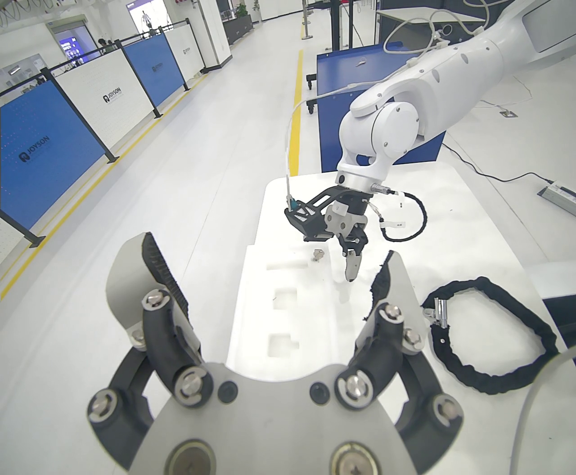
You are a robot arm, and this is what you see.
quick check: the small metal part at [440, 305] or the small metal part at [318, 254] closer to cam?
the small metal part at [440, 305]
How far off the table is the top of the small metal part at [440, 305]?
1.5 inches
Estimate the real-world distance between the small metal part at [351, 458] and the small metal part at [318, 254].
17.9 inches
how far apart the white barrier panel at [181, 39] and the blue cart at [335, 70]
211.0 inches
